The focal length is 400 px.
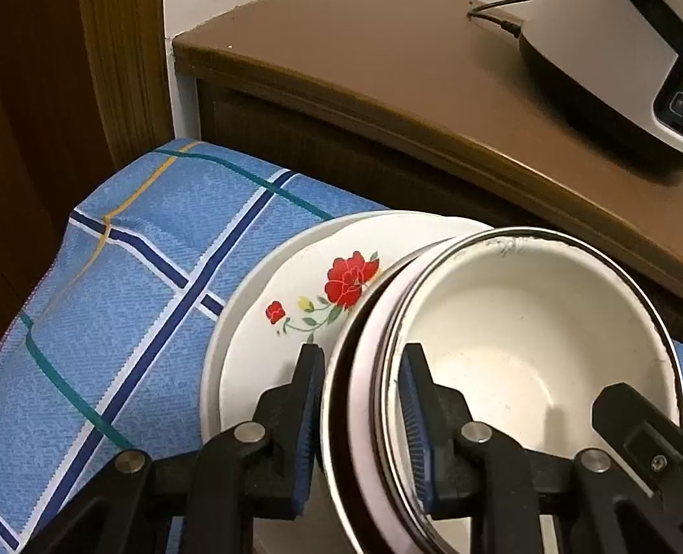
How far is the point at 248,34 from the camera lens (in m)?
0.256

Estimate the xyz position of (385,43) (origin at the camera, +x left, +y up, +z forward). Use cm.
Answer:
(-3.4, 18.6, 27.8)

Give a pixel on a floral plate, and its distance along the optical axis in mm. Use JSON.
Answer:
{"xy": [302, 300], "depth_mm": 156}

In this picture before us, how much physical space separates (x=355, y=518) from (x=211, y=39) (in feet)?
0.981

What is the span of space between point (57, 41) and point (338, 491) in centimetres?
28.7

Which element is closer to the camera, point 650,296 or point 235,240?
point 235,240

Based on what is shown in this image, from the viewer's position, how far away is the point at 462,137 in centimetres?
21.7

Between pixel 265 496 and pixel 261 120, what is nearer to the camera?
pixel 265 496

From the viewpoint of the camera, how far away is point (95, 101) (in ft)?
0.674

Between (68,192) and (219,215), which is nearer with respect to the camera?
(219,215)

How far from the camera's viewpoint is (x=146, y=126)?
0.260 meters

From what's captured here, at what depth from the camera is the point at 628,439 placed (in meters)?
0.092

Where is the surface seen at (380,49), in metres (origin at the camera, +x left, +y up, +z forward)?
(-0.028, 0.173, 0.269)

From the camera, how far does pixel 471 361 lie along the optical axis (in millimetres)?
137

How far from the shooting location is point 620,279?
0.112m

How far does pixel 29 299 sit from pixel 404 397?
0.235 meters

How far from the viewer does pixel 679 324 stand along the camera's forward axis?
22.6 centimetres

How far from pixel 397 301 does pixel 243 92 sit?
0.230m
